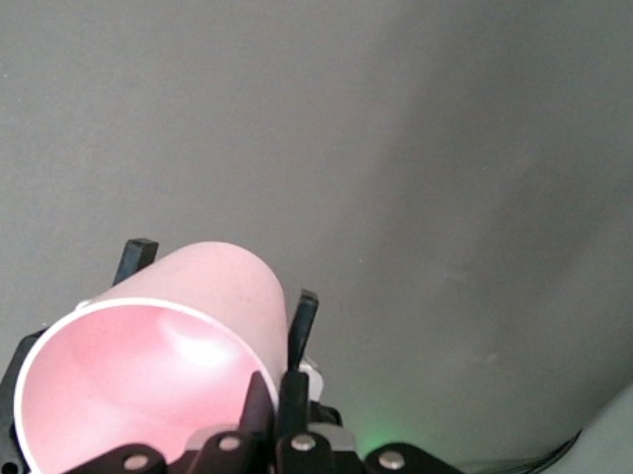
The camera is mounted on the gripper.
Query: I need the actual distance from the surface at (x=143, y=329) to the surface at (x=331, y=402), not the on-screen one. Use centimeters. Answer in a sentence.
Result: The direct distance between the surface at (x=143, y=329) and the surface at (x=331, y=402) works out to 57.6 cm.
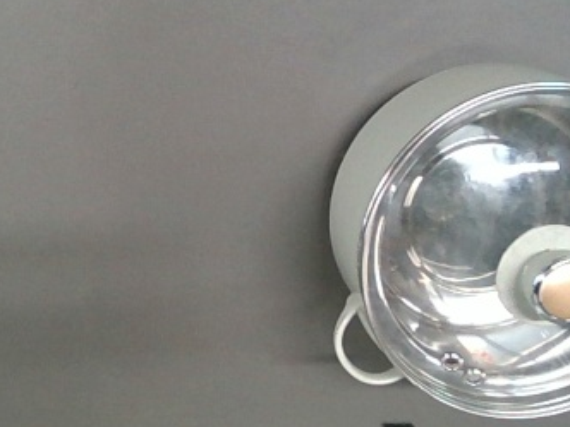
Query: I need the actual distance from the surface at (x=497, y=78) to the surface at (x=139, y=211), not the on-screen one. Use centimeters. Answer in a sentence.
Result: The direct distance between the surface at (x=497, y=78) and the surface at (x=139, y=211) works out to 30.8 cm.
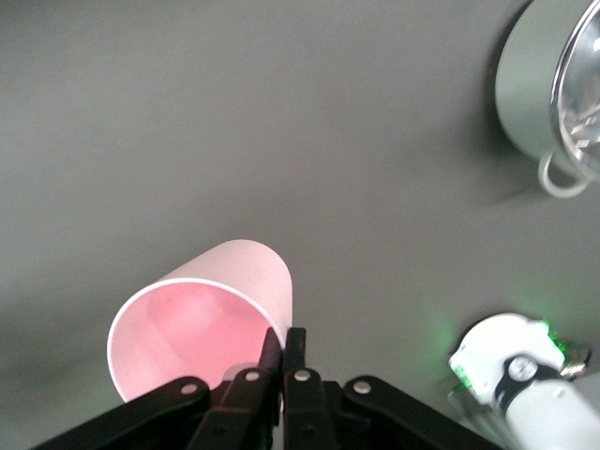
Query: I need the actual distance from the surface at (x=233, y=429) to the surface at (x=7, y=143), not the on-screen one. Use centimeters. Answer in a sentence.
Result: The direct distance between the surface at (x=233, y=429) and the surface at (x=7, y=143) works out to 58.5 cm.
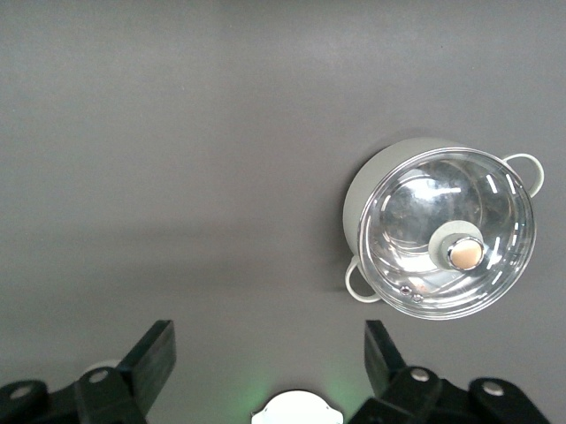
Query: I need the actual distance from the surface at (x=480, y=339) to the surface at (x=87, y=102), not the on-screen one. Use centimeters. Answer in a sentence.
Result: The direct distance between the surface at (x=480, y=339) and the surface at (x=87, y=102) works out to 82.5 cm.
